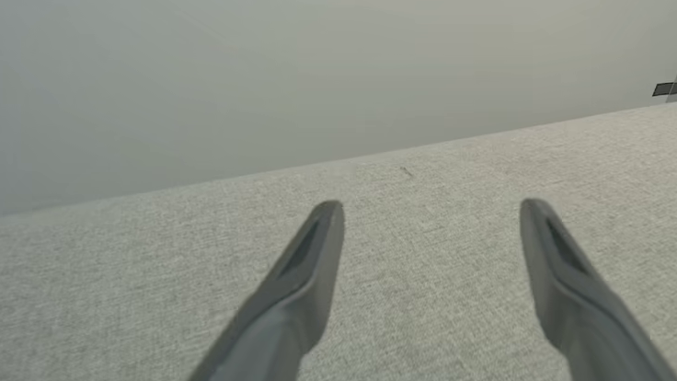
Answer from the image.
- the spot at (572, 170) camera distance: 10 in
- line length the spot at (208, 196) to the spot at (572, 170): 8 in
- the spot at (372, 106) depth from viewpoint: 20 in
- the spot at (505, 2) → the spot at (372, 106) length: 7 in
